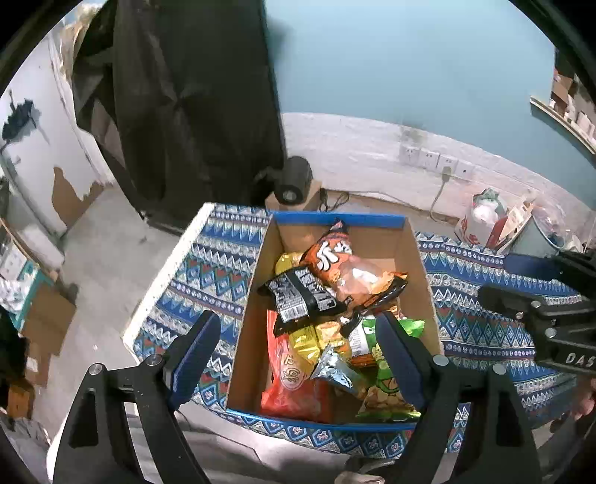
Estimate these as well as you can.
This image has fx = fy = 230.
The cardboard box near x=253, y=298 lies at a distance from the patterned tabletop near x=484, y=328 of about 41.9 cm.
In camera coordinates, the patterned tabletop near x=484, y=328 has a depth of 30.3 cm.
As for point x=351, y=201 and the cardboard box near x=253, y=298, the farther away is point x=351, y=201.
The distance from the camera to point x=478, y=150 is 62.7 cm.
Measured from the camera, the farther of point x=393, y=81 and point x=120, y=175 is point x=120, y=175.
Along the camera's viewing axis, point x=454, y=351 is 27.9 cm out.
